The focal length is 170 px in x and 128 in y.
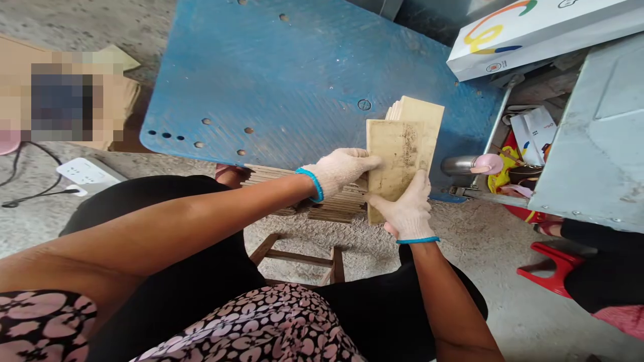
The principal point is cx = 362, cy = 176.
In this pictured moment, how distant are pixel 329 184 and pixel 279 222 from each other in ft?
1.72

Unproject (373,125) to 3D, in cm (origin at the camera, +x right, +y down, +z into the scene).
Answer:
(1.6, -10.0, 25.1)

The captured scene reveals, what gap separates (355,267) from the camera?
707mm

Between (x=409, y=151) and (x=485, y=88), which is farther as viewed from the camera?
(x=485, y=88)

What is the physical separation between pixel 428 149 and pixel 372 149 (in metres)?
0.19

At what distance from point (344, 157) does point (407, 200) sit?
13.9cm

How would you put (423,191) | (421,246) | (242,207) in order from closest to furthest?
1. (242,207)
2. (421,246)
3. (423,191)

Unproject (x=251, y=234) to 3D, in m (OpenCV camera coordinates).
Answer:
(-0.396, 0.270, 0.607)

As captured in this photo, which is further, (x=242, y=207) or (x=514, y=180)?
(x=514, y=180)

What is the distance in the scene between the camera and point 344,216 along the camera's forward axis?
421 millimetres

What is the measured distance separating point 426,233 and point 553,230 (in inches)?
43.47

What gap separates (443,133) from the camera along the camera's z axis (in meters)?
0.51

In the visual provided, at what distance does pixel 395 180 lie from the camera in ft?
1.02

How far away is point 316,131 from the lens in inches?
16.78

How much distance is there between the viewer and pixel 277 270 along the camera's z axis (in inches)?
25.00

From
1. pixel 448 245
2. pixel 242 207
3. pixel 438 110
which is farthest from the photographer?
pixel 448 245

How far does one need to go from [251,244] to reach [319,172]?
0.63 meters

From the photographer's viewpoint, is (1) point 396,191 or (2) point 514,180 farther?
(2) point 514,180

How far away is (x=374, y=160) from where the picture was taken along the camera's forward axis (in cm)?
25.3

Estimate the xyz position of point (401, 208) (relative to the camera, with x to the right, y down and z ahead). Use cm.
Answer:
(6.4, 6.5, 27.0)

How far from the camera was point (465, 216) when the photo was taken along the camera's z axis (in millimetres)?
803

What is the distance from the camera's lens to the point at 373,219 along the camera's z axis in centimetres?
32.2

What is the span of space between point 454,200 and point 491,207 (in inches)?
18.05
